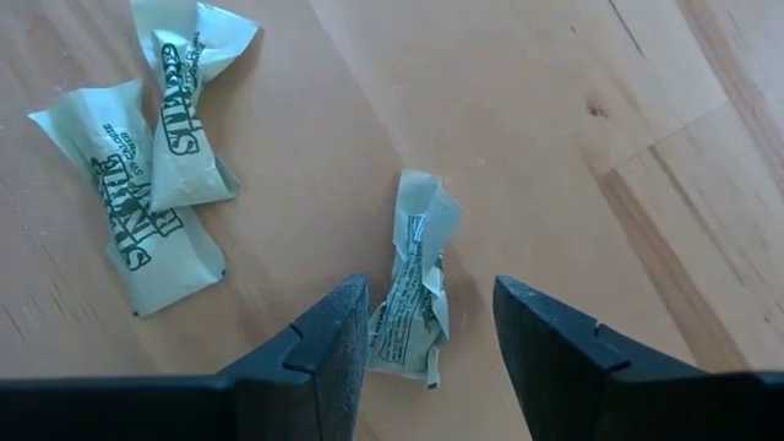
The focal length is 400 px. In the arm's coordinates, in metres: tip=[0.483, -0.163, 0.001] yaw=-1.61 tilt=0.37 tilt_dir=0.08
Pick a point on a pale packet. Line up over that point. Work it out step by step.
Pale packet: at (409, 320)
Spot straight below the gripper: (436, 289)
Error right in the image ≈ -0.007 m
Error up in the image ≈ -0.008 m
Image right, in the arm's axes = (cos(yaw), sin(yaw)) = (cos(-1.61), sin(-1.61)) = (-0.039, -0.999)
Image up, in the arm's axes = (-sin(yaw), cos(yaw)) = (0.999, -0.039)
Move = error right × image right + error up × image up = -0.007 × (-0.039, -0.999) + (-0.008) × (0.999, -0.039) = (-0.008, 0.007) m
Goal = tip + move = (0.483, -0.163) + (-0.008, 0.007) = (0.475, -0.156) m
Distance to move = √((-0.008)² + 0.007²) = 0.011 m
Lined up before moving (within 0.02 m)? 0.011 < 0.02, so yes
